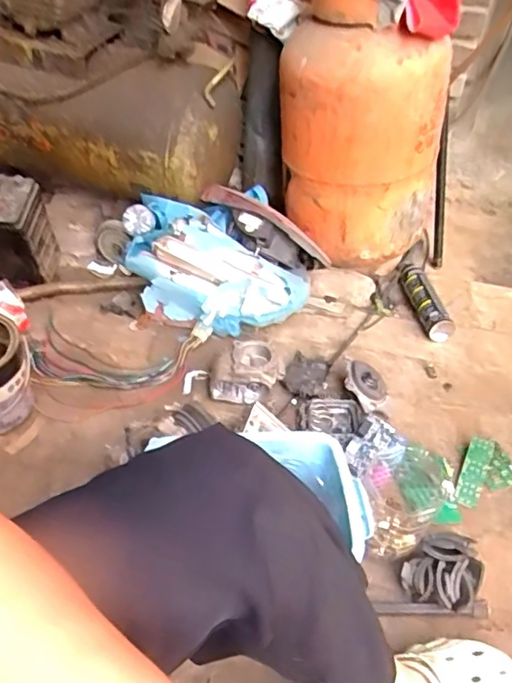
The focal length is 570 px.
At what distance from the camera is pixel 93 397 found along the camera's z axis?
1.021m

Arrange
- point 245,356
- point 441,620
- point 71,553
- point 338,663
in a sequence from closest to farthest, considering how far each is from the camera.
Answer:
point 71,553
point 338,663
point 441,620
point 245,356

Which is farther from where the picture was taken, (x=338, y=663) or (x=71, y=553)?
(x=338, y=663)

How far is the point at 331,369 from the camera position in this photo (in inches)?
41.19

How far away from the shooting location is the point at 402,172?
1.113 m

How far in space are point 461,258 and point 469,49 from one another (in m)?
0.443

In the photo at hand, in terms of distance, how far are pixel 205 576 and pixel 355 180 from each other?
920 mm

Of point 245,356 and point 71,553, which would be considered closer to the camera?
point 71,553

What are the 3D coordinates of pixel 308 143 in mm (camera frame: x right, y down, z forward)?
(100, -382, 1136)

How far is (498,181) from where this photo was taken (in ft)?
4.866

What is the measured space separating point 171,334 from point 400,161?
545mm

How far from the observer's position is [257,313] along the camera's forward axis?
111.5 centimetres

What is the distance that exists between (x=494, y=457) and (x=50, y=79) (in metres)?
1.101

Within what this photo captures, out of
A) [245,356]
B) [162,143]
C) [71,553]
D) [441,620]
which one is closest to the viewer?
[71,553]

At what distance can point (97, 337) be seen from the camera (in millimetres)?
1133

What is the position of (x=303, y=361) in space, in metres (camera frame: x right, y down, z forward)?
(0.088, 0.041, 1.090)

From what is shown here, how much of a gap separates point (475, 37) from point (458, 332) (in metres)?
0.667

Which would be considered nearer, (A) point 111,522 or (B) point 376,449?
(A) point 111,522

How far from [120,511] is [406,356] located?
847mm

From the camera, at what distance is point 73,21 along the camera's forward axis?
3.820 ft

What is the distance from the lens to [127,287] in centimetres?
121.4

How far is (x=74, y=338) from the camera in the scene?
112.5cm

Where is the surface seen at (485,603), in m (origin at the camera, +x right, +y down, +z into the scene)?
(0.305, 0.350, 0.759)
